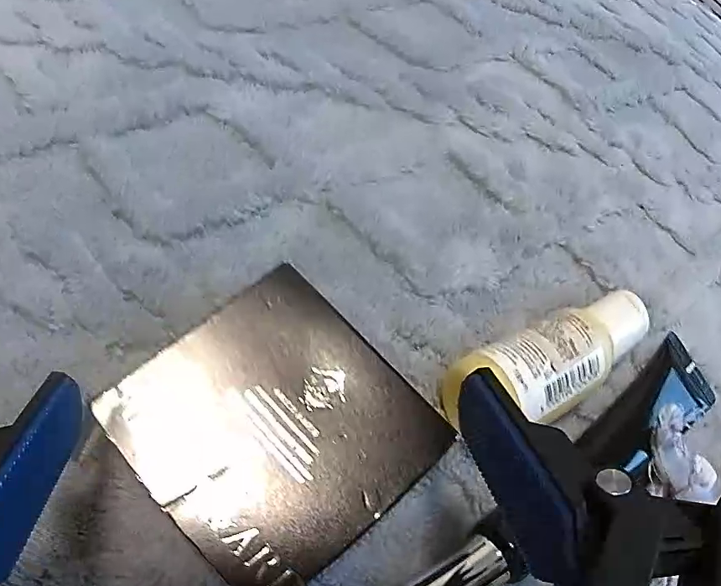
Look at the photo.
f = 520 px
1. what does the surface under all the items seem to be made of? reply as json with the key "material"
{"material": "soft plush fabric"}
2. Can you tell me which is farther away, the point at [19, 445] or the point at [510, 66]?
point at [510, 66]
3. Estimate the real-world distance between the flat black box seen at [265, 443] and the point at [19, 445]. Report lengths in inches. Just the number.
2
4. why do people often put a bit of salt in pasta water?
it seasons the pasta as it cooks so it tastes better.
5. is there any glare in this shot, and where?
yes, strong glare on the dark box
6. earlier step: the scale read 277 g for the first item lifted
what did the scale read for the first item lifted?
277 g
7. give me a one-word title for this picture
toiletries
8. Depth check: which is nearer the camera, the point at [30, 419] or the flat black box seen at [265, 443]?
point at [30, 419]
9. Please give distance of the point at [30, 419] from the point at [302, 11]. Report lengths in inches. Just the number.
9
